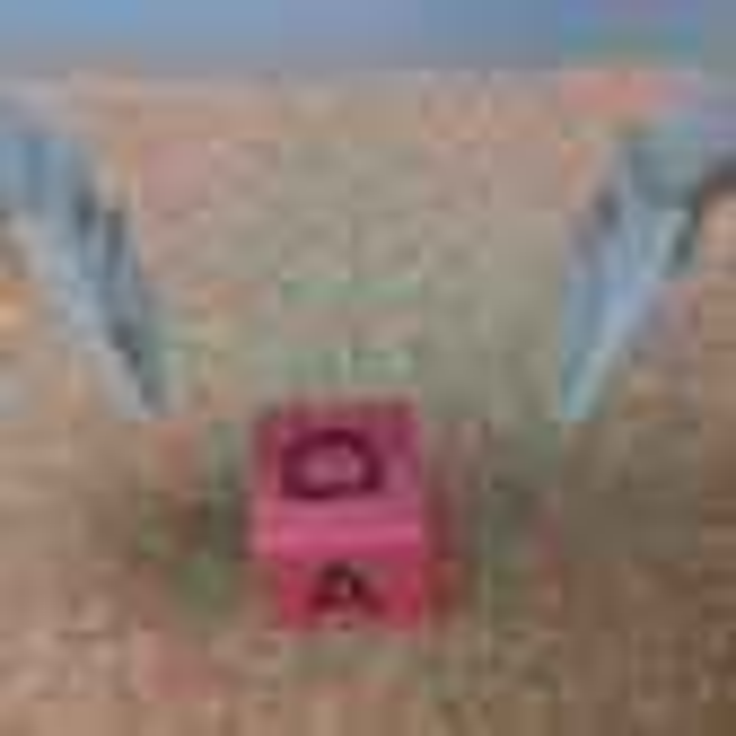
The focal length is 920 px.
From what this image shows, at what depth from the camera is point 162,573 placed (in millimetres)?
212

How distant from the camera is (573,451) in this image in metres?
0.226

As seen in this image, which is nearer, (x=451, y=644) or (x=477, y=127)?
(x=451, y=644)

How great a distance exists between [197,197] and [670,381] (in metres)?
0.149

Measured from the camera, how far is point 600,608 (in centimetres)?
20.3

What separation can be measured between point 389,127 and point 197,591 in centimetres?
16.4

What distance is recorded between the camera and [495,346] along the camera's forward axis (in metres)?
0.245

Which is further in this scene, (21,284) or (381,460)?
(21,284)

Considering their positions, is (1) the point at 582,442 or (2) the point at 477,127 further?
(2) the point at 477,127

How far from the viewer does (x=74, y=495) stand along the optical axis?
0.224 metres

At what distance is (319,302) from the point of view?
256mm

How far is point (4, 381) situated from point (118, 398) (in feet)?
0.105

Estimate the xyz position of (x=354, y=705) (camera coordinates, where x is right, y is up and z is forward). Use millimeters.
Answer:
(-5, -70, 193)

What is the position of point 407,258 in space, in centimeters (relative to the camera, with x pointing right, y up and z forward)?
(0.9, 3.2, 26.5)

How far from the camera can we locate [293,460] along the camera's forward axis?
0.183 metres

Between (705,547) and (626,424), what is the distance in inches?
1.39

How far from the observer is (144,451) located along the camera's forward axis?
0.755 feet

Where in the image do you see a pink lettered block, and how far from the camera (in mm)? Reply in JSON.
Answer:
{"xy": [346, 512], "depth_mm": 176}
